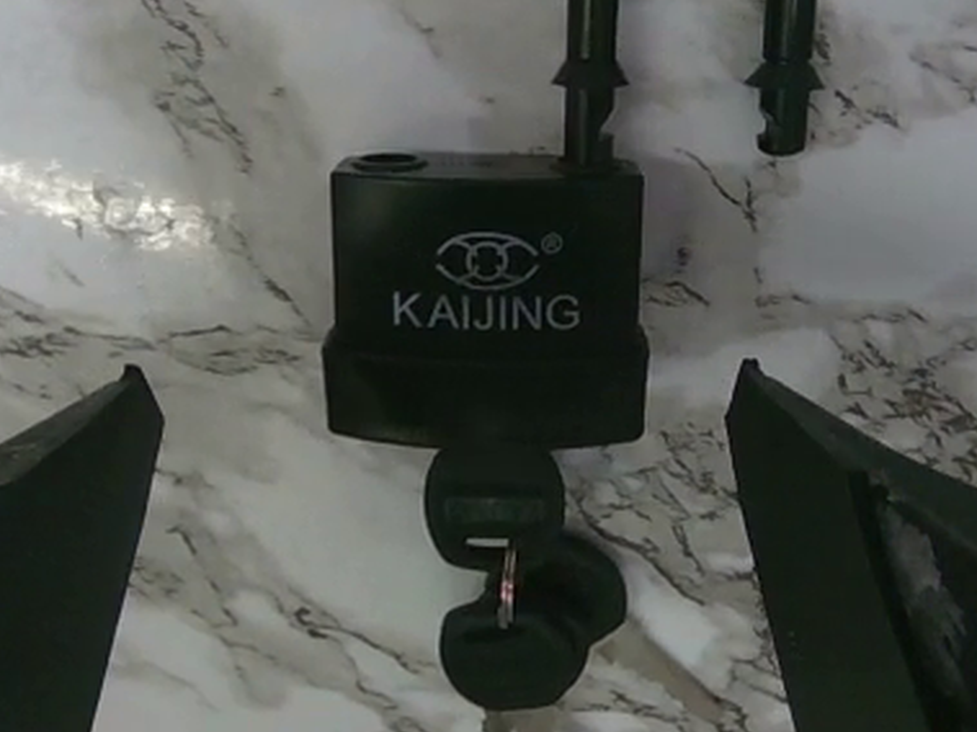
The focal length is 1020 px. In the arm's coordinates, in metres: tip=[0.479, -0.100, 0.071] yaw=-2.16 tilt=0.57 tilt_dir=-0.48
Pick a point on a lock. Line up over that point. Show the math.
Lock: at (483, 269)
Going straight down, the gripper lands at: (455, 339)
Error right in the picture ≈ 0.005 m
Error up in the picture ≈ 0.013 m
Picture right, in the arm's axes = (cos(yaw), sin(yaw)) = (cos(-2.16), sin(-2.16)) = (-0.556, -0.831)
Picture up, in the arm's axes = (-sin(yaw), cos(yaw)) = (0.831, -0.556)
Move = error right × picture right + error up × picture up = 0.005 × (-0.556, -0.831) + 0.013 × (0.831, -0.556) = (0.008, -0.011) m
Target = tip + move = (0.479, -0.100) + (0.008, -0.011) = (0.487, -0.111) m
Length of the move = √(0.008² + (-0.011)²) = 0.014 m
Lined up already (within 0.02 m)? 0.014 < 0.02, so yes
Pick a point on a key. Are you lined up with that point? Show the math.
Key: at (493, 496)
Going straight down, the gripper lands at: (455, 339)
Error right in the picture ≈ 0.005 m
Error up in the picture ≈ -0.035 m
Picture right, in the arm's axes = (cos(yaw), sin(yaw)) = (cos(-2.16), sin(-2.16)) = (-0.556, -0.831)
Picture up, in the arm's axes = (-sin(yaw), cos(yaw)) = (0.831, -0.556)
Move = error right × picture right + error up × picture up = 0.005 × (-0.556, -0.831) + (-0.035) × (0.831, -0.556) = (-0.032, 0.015) m
Target = tip + move = (0.479, -0.100) + (-0.032, 0.015) = (0.447, -0.085) m
Length of the move = √((-0.032)² + 0.015²) = 0.035 m
Lined up (within 0.02 m)? 0.035 ≥ 0.02, so no
